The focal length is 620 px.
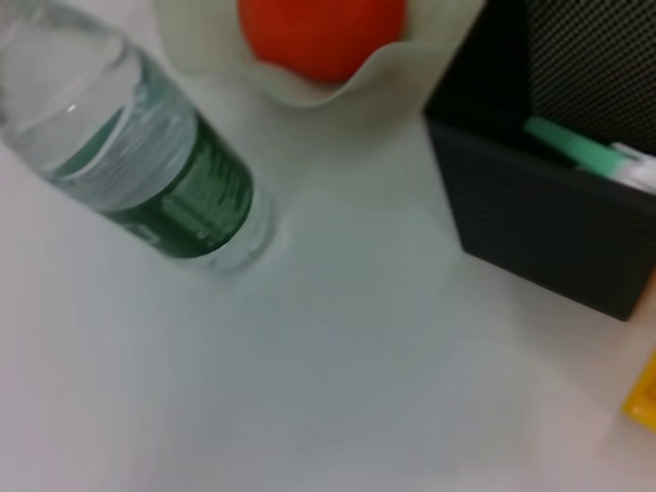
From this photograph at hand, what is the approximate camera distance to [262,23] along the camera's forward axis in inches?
11.71

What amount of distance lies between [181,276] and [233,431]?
3.18 inches

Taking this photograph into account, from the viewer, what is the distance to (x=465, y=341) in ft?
0.83

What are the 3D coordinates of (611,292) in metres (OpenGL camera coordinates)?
(0.097, -0.016, -0.219)

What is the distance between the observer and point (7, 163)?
0.37m

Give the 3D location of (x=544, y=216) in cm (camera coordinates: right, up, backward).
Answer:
(6.5, 0.9, -19.3)

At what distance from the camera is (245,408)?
269 mm

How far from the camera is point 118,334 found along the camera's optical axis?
0.30 meters

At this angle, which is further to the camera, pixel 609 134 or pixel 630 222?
pixel 609 134

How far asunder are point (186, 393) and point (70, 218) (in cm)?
12.6

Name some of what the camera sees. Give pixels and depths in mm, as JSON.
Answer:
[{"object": "bottle", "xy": [155, 163], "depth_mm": 217}, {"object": "mint-green art knife", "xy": [579, 153], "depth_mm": 246}, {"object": "pen holder", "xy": [555, 236], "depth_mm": 201}]

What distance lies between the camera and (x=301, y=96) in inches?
12.48

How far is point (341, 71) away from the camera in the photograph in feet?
1.00

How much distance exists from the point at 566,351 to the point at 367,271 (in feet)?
0.29

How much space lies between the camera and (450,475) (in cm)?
23.6

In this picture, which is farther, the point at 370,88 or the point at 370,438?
the point at 370,88

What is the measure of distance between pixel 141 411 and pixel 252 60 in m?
0.19
